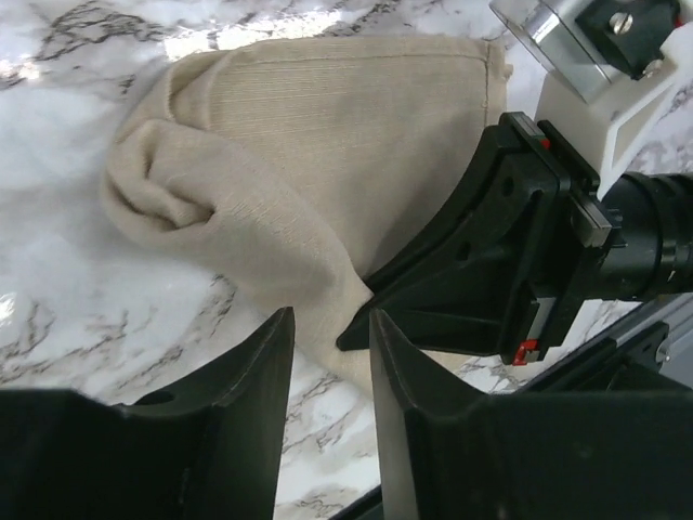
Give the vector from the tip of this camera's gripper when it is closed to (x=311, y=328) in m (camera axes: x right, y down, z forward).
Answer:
(-0.012, 0.011, 0.052)

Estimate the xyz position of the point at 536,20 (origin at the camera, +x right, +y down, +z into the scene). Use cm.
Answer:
(5.7, -7.5, 12.8)

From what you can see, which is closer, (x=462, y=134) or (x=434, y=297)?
(x=434, y=297)

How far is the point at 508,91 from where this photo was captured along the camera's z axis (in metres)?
0.257

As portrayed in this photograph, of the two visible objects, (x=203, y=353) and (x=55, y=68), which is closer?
(x=55, y=68)

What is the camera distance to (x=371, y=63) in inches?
8.11

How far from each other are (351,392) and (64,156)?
0.196 meters

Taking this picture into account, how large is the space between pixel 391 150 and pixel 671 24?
4.97 inches

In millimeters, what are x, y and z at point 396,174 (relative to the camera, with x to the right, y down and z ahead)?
(26, -50, 233)

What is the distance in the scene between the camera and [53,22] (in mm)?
143

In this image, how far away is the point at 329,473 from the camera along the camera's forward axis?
280 mm

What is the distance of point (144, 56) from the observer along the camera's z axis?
15.9 cm

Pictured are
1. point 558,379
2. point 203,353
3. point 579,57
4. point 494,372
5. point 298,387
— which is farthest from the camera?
point 558,379

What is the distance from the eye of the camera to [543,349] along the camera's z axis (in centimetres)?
19.3

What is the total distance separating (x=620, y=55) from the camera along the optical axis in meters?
0.130

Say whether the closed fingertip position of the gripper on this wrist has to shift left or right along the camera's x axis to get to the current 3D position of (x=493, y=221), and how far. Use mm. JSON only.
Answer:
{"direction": "right", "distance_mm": 63}

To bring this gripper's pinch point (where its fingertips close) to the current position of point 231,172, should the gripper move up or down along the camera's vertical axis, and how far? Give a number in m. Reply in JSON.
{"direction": "up", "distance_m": 0.052}

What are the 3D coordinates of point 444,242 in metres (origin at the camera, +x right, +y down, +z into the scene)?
(0.043, -0.010, 0.193)

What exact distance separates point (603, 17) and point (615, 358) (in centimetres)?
40.7

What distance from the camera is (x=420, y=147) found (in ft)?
0.774

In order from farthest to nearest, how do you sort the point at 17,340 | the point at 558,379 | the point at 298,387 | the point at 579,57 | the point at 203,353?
the point at 558,379, the point at 298,387, the point at 203,353, the point at 17,340, the point at 579,57

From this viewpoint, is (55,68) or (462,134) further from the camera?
(462,134)

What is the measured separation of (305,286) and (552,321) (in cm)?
10.7

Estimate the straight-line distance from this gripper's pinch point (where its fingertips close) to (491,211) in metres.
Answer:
0.077

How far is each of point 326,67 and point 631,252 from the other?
155 millimetres

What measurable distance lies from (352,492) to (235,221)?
9.09 inches

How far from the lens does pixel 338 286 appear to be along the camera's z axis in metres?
0.189
